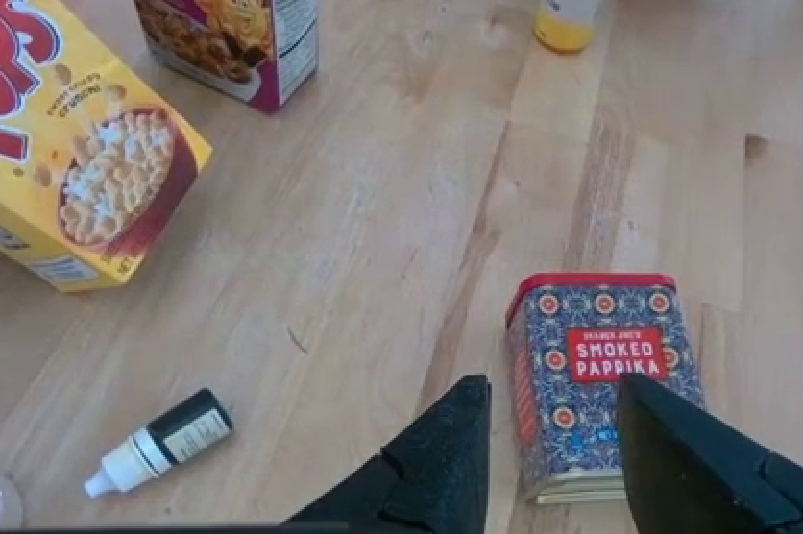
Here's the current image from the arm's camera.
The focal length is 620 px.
Suppose the picture is rotated 270 degrees counterclockwise. Is the red paprika tin located at (602, 381) then in the top or bottom half?
Answer: bottom
Of the two sideways gaps around the small dark dropper bottle located at (156, 442), is the gap to the left border the smaller one?
Answer: yes
To slide the red paprika tin located at (602, 381) toward the centre of the photo, which side of it should you push on, left or right?
Answer: right
